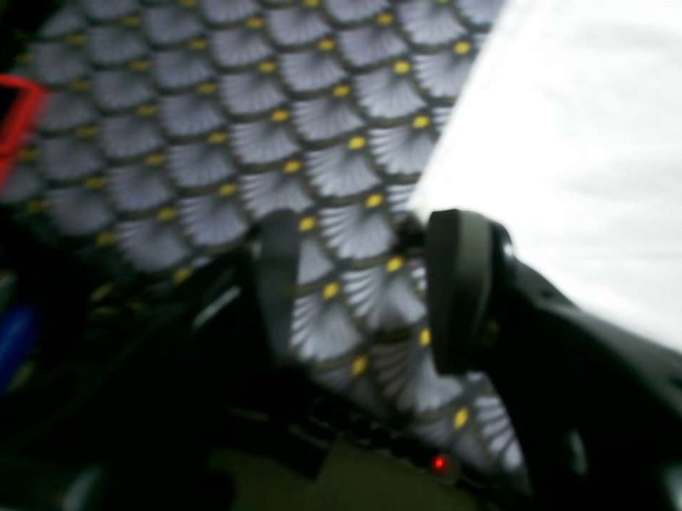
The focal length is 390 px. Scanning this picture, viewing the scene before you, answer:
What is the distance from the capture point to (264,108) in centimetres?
17.7

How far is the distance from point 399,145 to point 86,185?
0.14 m

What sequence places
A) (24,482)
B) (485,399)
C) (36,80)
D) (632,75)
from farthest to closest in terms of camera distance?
(36,80) → (632,75) → (485,399) → (24,482)

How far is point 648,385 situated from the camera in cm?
5.1

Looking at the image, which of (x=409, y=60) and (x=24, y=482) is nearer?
(x=24, y=482)

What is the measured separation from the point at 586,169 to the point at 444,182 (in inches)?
2.22

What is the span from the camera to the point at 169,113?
0.601 feet

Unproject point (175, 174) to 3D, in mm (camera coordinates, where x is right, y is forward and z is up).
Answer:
(-72, 174, 35)

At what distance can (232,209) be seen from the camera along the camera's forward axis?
166 mm

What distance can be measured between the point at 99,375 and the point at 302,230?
0.347 ft

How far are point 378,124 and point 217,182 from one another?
73 mm

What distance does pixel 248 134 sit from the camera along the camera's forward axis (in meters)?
0.17

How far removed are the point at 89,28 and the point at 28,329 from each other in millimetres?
164

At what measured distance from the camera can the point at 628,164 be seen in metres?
0.14

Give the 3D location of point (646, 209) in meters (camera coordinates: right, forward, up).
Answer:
(0.117, 0.140, 0.018)

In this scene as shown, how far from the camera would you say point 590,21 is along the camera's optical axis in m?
0.16

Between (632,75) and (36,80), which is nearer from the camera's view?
(632,75)

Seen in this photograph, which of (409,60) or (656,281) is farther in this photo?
(409,60)

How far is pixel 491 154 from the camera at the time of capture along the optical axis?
155mm

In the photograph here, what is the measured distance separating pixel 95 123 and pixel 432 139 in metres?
0.16

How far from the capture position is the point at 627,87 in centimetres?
15.3

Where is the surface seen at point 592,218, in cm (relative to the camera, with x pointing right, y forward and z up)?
(9.7, 14.3, 1.4)

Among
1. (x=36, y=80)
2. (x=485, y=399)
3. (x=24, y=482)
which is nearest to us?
(x=24, y=482)
